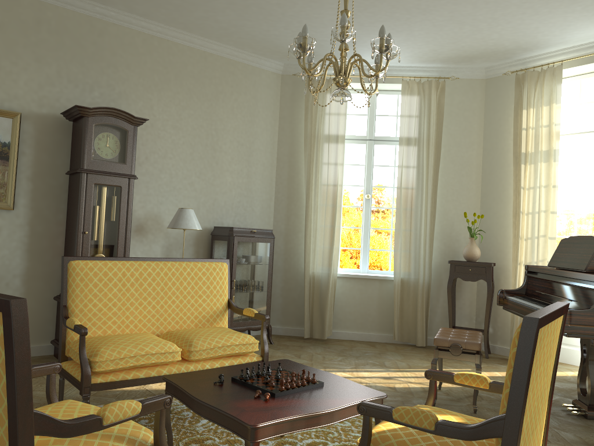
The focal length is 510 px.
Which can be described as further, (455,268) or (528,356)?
(455,268)

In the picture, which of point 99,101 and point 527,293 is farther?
point 99,101

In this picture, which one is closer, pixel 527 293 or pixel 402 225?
pixel 527 293

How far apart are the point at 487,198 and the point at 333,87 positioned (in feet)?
8.00

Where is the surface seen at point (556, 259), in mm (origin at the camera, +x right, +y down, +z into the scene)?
(2234, 312, 4427)

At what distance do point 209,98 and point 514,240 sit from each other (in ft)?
13.3

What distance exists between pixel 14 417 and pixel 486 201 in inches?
241

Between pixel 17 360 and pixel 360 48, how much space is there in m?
5.56

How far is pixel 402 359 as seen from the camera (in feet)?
19.0

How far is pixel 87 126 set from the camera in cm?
488

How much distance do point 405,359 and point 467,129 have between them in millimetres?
3068

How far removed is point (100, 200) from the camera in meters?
4.97

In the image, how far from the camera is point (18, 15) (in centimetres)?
494

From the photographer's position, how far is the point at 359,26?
18.2 feet

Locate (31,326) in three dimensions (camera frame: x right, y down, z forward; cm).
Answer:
(-261, 101, 504)

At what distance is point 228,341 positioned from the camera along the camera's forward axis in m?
3.62

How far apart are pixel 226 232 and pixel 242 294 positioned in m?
0.74

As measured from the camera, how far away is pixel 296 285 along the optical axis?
6845 millimetres

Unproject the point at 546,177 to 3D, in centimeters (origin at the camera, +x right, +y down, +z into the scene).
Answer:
(283, -52, 585)

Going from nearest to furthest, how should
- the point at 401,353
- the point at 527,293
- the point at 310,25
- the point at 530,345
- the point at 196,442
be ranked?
the point at 530,345 → the point at 196,442 → the point at 527,293 → the point at 310,25 → the point at 401,353

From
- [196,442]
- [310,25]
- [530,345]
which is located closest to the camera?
[530,345]

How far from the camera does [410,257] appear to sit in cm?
655

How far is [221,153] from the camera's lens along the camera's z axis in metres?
6.38
